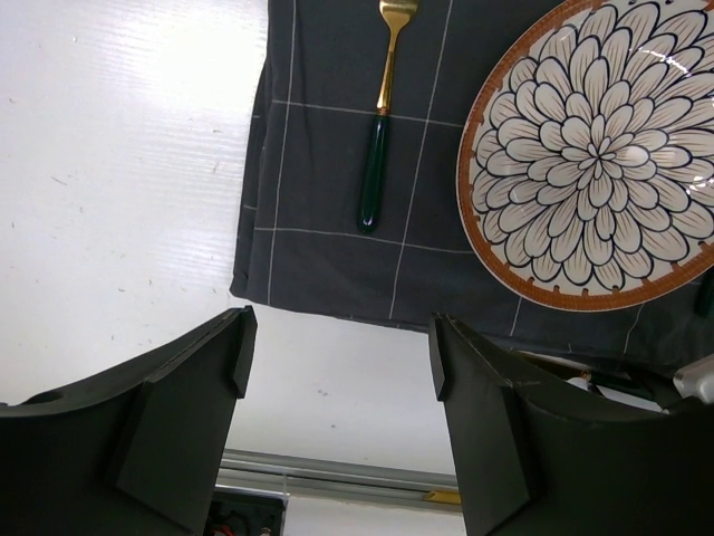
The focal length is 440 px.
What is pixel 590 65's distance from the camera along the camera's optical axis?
0.272 m

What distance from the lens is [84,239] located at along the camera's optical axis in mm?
335

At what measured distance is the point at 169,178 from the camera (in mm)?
315

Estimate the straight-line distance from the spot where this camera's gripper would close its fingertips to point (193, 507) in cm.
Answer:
6.9

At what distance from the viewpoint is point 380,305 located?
347 mm

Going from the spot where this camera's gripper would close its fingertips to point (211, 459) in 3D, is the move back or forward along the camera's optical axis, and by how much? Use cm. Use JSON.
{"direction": "back", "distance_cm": 3.2}

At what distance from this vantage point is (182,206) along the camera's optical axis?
323mm

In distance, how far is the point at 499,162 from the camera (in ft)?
0.968

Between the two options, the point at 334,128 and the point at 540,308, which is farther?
the point at 540,308

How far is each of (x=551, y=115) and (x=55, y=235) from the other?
1.217ft

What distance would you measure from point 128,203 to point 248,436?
9.33 inches

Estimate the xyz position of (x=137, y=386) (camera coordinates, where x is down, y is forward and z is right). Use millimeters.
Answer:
(22, 82, -41)

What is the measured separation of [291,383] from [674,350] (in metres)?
0.323

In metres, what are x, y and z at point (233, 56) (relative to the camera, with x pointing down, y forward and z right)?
(-0.139, 0.281, -0.079)

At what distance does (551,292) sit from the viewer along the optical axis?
0.314 metres

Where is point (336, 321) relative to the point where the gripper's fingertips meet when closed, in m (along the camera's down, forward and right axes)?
(0.024, 0.214, -0.011)

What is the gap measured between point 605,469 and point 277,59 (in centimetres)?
28.4

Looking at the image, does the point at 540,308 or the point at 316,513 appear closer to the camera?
the point at 540,308

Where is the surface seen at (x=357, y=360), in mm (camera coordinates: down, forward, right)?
(76, 379, 1)

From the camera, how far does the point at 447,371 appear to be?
13.1 cm

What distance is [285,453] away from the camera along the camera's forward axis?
427 millimetres

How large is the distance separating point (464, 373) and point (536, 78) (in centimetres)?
23.5

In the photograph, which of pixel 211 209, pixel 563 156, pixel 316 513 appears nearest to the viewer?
pixel 563 156

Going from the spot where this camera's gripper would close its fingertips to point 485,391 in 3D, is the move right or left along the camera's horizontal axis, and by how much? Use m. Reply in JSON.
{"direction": "right", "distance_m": 0.033}

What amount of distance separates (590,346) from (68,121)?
427mm

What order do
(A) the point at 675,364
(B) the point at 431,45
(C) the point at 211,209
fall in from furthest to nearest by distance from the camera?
(A) the point at 675,364 → (C) the point at 211,209 → (B) the point at 431,45

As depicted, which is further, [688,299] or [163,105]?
[688,299]
